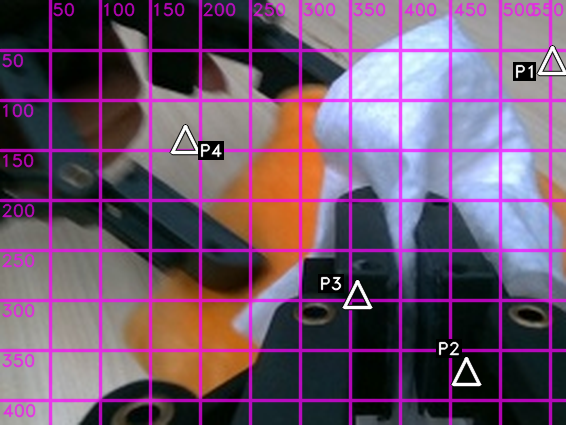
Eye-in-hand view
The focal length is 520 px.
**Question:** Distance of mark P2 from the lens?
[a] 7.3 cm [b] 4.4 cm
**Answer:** a

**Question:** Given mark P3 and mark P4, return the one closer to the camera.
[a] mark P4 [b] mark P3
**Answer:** b

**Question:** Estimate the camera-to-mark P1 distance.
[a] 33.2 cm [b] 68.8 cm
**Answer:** a

